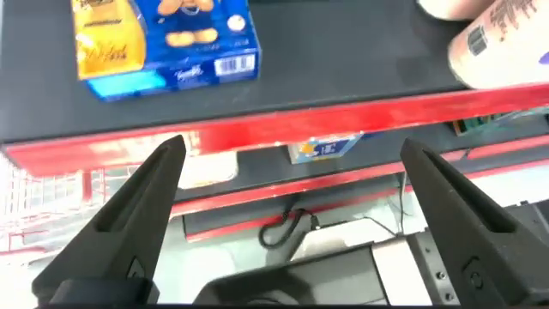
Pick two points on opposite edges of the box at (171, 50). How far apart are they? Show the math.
Real span ≈ 15.8 cm
Endpoints: (76, 50), (259, 50)
Span in the image = 259 - 76 = 183 px
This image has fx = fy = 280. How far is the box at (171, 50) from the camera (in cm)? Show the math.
Distance from the camera = focal length × real span / span in the image = 280 × 15.8 / 183 = 24.2 cm
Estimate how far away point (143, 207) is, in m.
0.09
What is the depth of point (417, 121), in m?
0.36
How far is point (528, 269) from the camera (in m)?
0.07
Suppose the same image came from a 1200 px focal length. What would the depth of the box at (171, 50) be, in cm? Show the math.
Distance from the camera = focal length × real span / span in the image = 1200 × 15.8 / 183 = 103.6 cm
